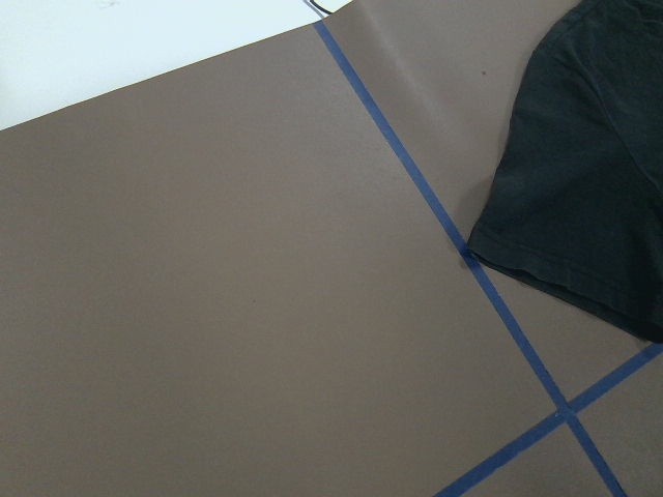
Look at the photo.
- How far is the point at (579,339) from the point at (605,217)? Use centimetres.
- ~11.4 cm.
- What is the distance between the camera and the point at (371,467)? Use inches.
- ~13.3 in.
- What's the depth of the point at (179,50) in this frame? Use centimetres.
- ~54.3 cm.
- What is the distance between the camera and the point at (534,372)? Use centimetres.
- ~37.4 cm.
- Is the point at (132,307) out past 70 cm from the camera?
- No.
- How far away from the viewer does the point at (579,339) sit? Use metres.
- ~0.387 m.
